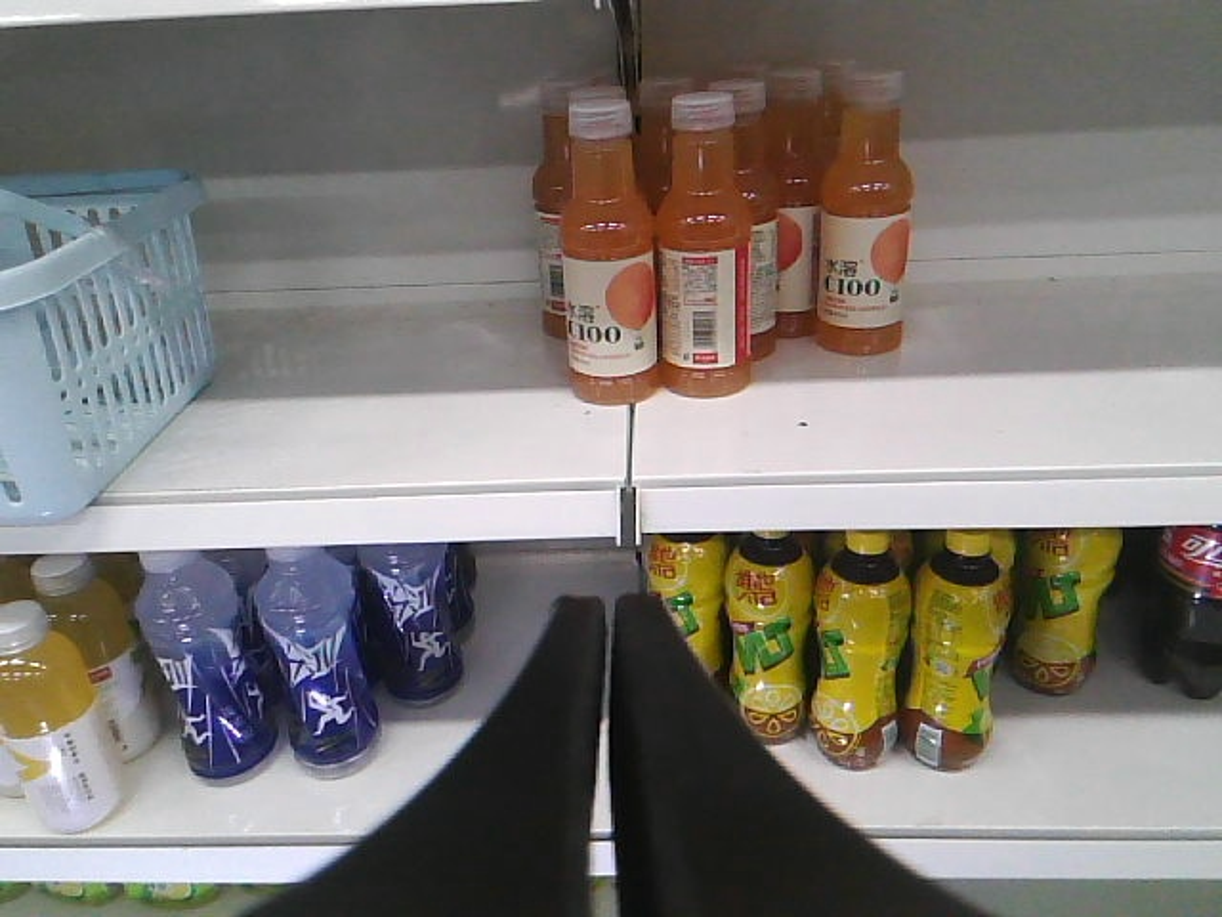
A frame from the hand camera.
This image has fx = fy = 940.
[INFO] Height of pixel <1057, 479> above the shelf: 0.0 in
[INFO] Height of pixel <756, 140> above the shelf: 6.2 in
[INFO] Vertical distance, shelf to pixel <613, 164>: 6.3 in
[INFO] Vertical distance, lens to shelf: 11.5 in
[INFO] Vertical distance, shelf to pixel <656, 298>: 2.7 in
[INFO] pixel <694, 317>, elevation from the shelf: 2.3 in
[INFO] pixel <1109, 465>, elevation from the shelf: 0.0 in
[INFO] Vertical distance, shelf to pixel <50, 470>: 1.6 in
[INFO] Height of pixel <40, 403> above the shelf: 3.1 in
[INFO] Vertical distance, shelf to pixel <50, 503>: 0.7 in
